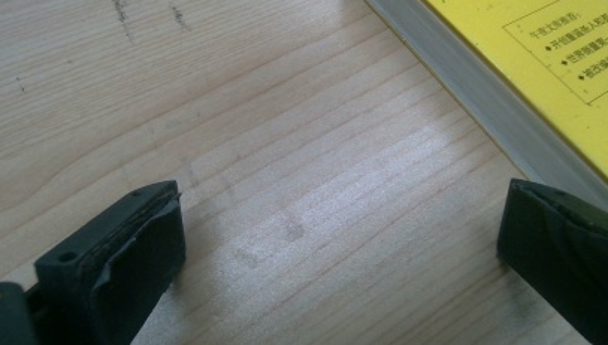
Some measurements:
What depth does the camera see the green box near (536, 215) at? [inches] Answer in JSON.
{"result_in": null}
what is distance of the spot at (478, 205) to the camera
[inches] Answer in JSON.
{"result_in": 4.1}
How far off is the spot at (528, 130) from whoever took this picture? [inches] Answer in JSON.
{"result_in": 3.9}
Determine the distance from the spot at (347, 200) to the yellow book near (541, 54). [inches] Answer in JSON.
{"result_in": 3.0}
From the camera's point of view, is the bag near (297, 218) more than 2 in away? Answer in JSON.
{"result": null}
